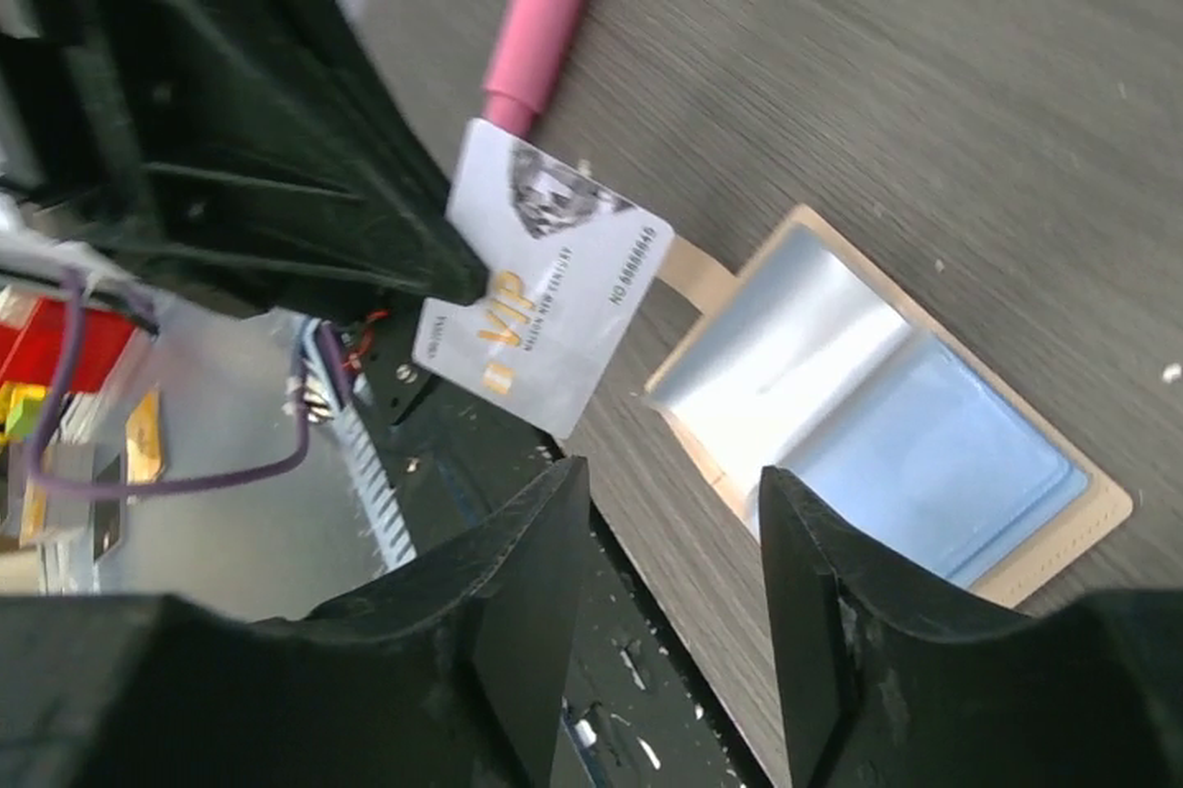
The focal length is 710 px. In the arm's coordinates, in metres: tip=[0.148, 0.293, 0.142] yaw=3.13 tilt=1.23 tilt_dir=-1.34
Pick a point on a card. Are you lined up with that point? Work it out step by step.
Card: pixel (567, 245)
Spot straight below the gripper: (875, 526)
Gap right in the picture ≈ -0.029 m
Gap up in the picture ≈ 0.061 m
Picture right, in the arm's axes = (cos(yaw), sin(yaw)) = (cos(3.13), sin(3.13)) = (-1.000, 0.012)
Picture up, in the arm's axes = (-sin(yaw), cos(yaw)) = (-0.012, -1.000)
Move = gap right × picture right + gap up × picture up = -0.029 × (-1.000, 0.012) + 0.061 × (-0.012, -1.000) = (0.028, -0.061) m
Target = tip + move = (0.148, 0.293) + (0.028, -0.061) = (0.176, 0.232) m
Length of the move = √(0.028² + (-0.061)²) = 0.067 m
Lined up (within 0.02 m)? 0.067 ≥ 0.02, so no
